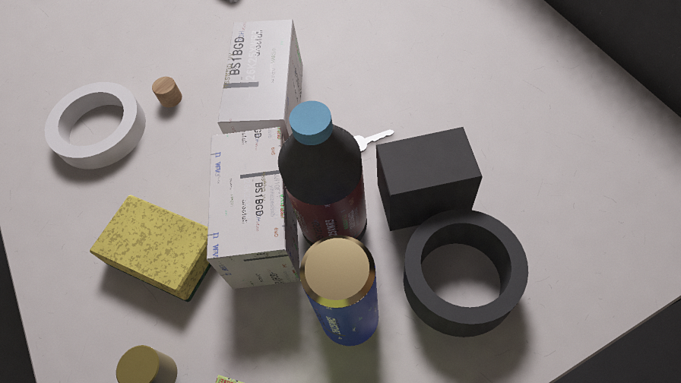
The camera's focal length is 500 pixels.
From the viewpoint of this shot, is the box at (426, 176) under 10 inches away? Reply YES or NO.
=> NO
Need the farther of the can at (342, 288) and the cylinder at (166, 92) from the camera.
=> The cylinder
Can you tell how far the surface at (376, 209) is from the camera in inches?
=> 20.3 inches
